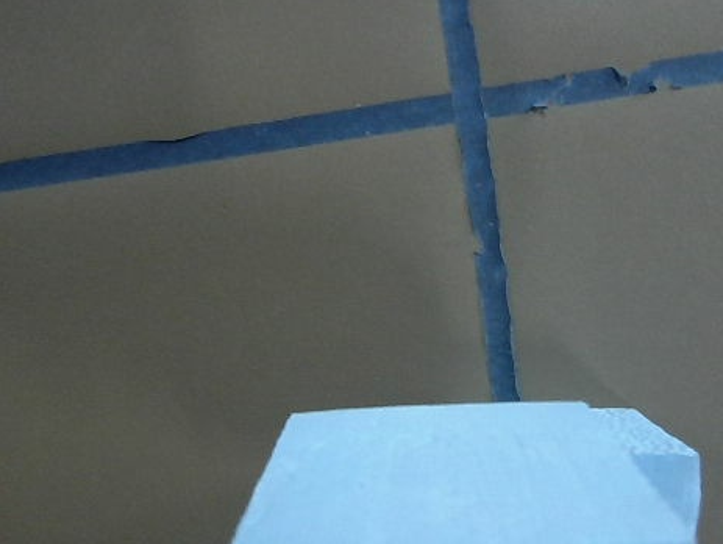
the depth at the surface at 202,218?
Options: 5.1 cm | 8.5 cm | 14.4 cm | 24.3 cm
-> 24.3 cm
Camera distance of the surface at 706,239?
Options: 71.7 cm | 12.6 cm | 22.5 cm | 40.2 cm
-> 22.5 cm
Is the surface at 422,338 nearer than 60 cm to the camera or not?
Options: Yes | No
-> Yes
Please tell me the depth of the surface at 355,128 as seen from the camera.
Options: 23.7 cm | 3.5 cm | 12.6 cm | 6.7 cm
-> 23.7 cm
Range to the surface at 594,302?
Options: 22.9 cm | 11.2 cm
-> 22.9 cm
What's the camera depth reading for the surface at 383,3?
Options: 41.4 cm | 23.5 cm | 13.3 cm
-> 23.5 cm
